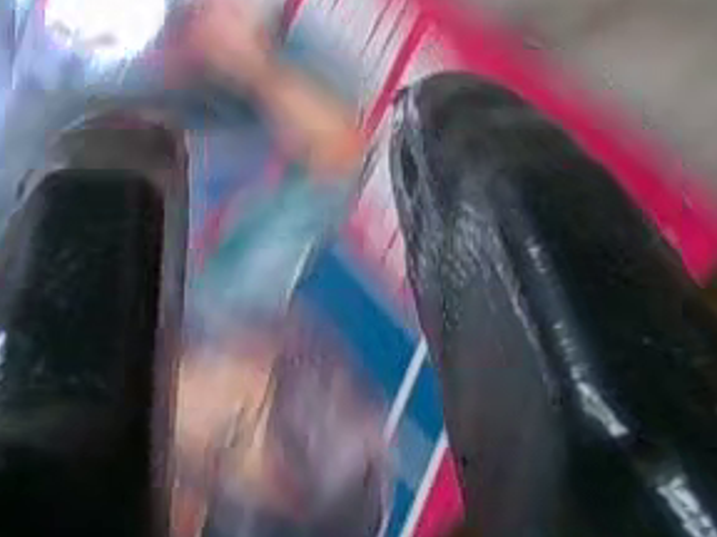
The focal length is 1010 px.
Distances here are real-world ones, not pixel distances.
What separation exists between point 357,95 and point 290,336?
0.175ft

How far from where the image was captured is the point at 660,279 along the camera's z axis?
0.07 metres

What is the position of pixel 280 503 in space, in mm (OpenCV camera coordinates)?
(-16, 44, 194)

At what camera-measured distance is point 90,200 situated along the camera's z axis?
0.07m

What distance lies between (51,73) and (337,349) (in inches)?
4.03

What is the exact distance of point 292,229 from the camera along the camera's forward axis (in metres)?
0.21

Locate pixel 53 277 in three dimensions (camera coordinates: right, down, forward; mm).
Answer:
(-20, 1, 62)

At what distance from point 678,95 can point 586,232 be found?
14.3 centimetres

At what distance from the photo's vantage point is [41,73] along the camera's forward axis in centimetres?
23.7

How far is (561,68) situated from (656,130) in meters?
0.02

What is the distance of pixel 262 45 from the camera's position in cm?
22.0

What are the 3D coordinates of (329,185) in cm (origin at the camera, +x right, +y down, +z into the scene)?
(-0.7, -1.8, 20.9)

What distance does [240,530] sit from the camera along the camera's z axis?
0.641ft

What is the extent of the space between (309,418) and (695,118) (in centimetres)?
9.5

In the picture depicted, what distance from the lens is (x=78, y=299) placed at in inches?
2.41

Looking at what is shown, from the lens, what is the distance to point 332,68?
0.705 feet

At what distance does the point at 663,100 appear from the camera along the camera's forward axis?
0.657ft

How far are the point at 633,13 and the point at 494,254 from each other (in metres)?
0.15
